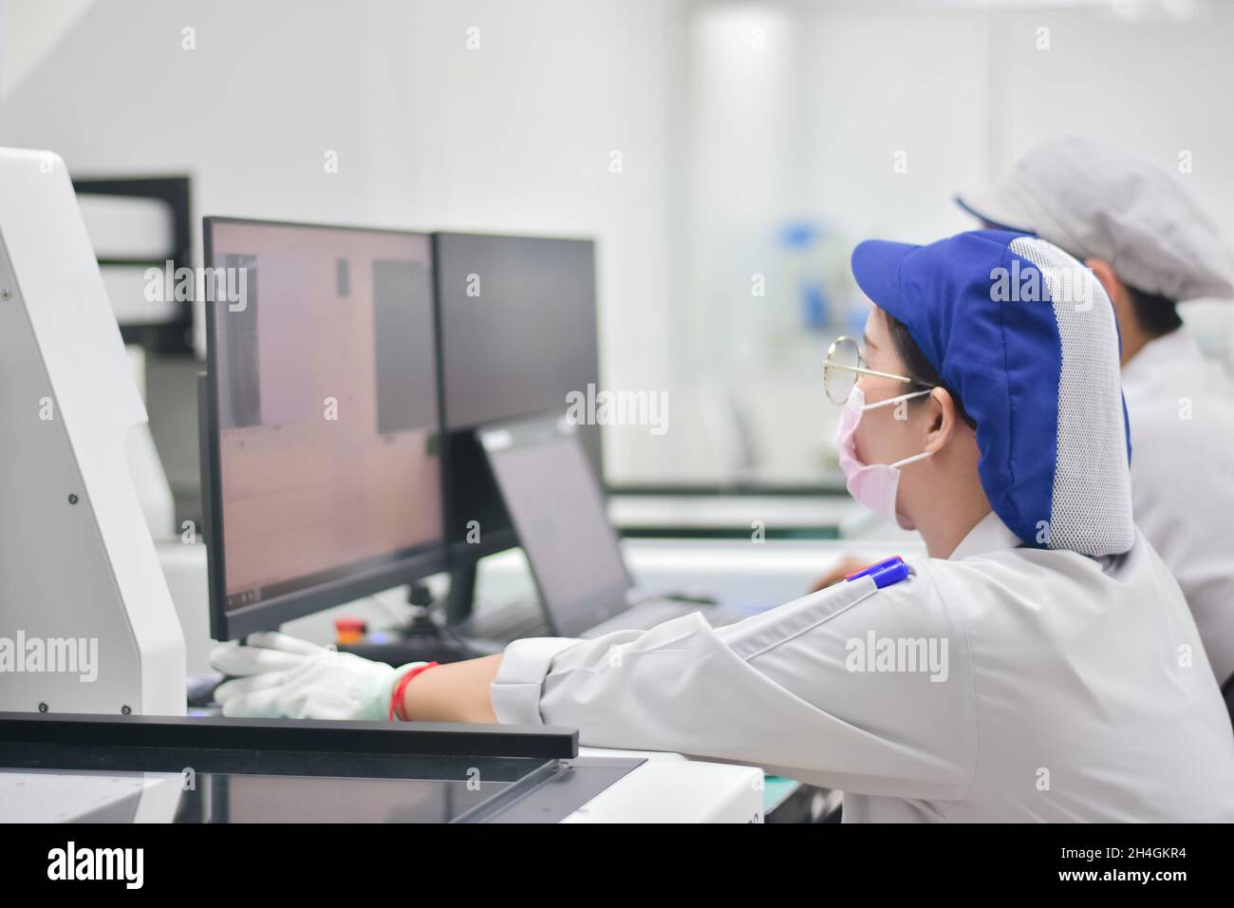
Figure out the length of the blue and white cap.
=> 29 centimetres
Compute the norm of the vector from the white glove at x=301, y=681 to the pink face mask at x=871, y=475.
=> 54 centimetres
